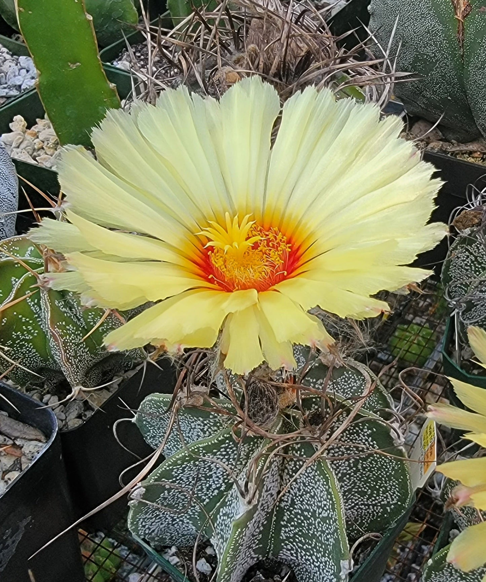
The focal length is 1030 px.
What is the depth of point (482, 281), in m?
0.301
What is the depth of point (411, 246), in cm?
20.3
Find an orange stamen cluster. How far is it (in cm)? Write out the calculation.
Location: (246, 255)
Edge pixels: (205, 249), (294, 262)
Span in the image = √((294 − 205)² + (262 − 249)²) = 90 px
Physical span ≈ 2.0 cm
Depth = focal length × physical span ÷ span in the image = 1030 × 2.0 ÷ 90 = 22.9 cm
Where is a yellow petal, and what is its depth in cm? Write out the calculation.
Location: (133, 280)
Edge pixels: (67, 260), (212, 286)
Span in the image = √((212 − 67)² + (286 − 260)²) = 147 px
Physical span ≈ 2.9 cm
Depth = focal length × physical span ÷ span in the image = 1030 × 2.9 ÷ 147 = 20.3 cm
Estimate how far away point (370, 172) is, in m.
0.221
